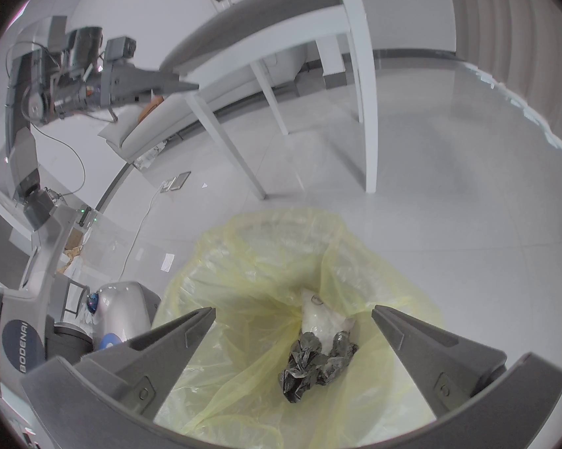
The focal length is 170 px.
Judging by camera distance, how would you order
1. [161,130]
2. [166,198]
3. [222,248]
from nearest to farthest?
[222,248] < [166,198] < [161,130]

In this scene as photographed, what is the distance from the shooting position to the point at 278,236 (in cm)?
16.1

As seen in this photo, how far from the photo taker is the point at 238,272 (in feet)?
0.639

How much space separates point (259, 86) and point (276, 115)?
0.516 m

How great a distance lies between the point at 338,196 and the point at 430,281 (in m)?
0.305

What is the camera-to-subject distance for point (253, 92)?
37.79 inches

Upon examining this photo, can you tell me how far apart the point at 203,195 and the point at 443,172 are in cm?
88.6

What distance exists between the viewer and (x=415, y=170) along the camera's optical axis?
384 millimetres

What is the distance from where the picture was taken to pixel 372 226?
0.365m

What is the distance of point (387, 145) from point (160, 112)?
1720 millimetres

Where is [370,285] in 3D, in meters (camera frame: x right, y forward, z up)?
(0.060, 0.103, -0.042)

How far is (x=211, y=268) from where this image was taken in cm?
18.6

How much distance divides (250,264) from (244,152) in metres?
0.731

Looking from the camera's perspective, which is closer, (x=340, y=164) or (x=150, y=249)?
(x=340, y=164)

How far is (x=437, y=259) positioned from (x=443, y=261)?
14 mm

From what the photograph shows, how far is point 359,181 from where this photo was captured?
1.451 feet

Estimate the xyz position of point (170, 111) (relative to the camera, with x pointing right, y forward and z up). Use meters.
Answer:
(-0.921, 1.103, 0.920)

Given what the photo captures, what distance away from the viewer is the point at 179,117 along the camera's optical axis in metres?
1.162

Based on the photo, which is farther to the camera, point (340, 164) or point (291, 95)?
point (291, 95)

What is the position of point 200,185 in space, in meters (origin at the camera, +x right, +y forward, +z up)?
(-0.399, 0.789, 0.190)

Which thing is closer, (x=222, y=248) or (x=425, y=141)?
(x=222, y=248)

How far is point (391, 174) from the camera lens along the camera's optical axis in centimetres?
41.0

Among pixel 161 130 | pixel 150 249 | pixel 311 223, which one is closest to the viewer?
pixel 311 223
